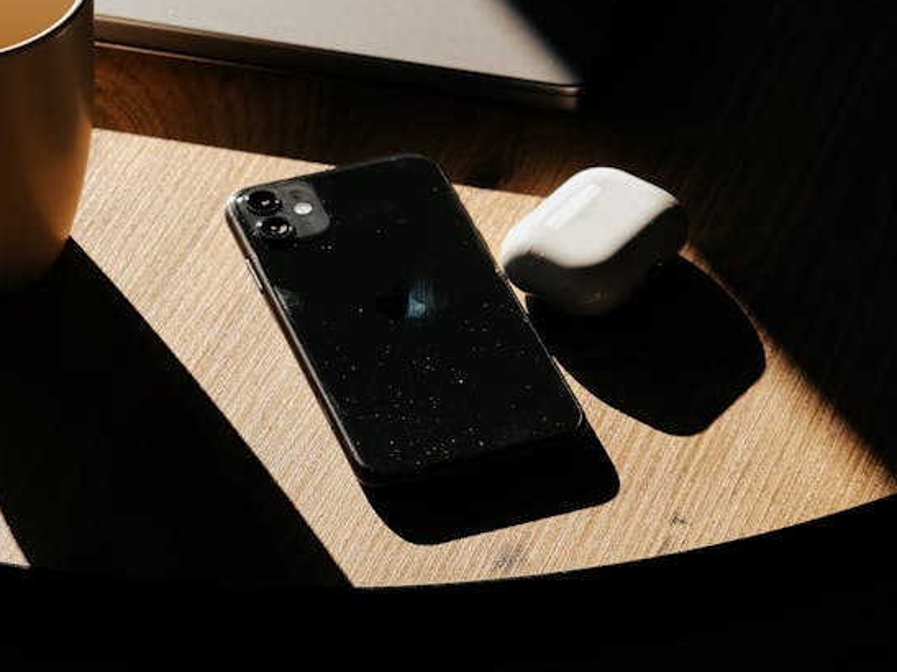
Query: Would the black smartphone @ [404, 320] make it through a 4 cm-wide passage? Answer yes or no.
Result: no
